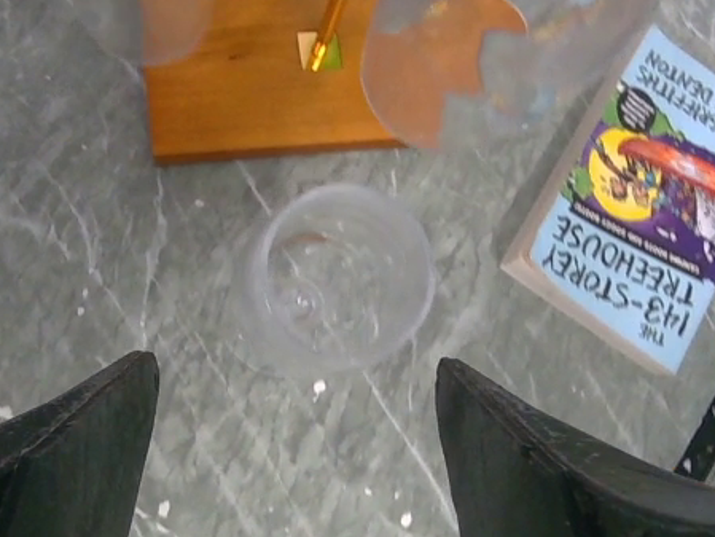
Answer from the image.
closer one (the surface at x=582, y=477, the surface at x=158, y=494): the surface at x=582, y=477
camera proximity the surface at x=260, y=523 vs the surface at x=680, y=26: the surface at x=260, y=523
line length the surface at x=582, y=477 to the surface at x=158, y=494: 12.1 in
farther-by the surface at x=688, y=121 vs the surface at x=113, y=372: 12.5 in
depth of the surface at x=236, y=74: 14.5 in
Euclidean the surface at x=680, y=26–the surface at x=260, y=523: 17.9 in
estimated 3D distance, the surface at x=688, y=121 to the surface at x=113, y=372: 17.2 in
